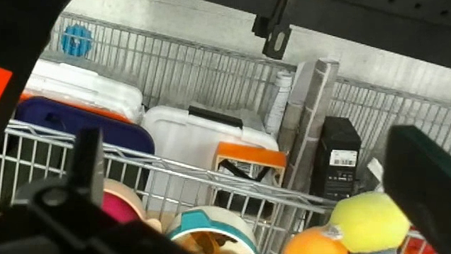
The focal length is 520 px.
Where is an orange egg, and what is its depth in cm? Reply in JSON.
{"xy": [313, 246], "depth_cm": 61.3}
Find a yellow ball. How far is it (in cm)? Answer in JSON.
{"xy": [369, 220], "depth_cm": 58.1}
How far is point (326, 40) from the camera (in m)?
1.31
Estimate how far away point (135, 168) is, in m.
0.75
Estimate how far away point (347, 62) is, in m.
1.32
